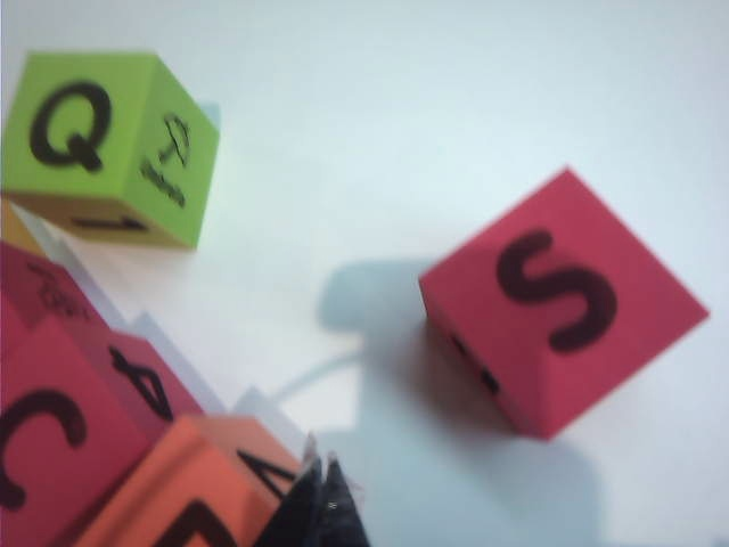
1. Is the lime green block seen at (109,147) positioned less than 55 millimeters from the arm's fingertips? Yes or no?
no
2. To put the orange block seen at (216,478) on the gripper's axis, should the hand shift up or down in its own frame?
down
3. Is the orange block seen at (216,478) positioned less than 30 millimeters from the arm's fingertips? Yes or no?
no
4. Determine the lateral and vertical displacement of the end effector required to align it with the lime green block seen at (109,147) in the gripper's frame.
left by 75 millimeters, up by 30 millimeters
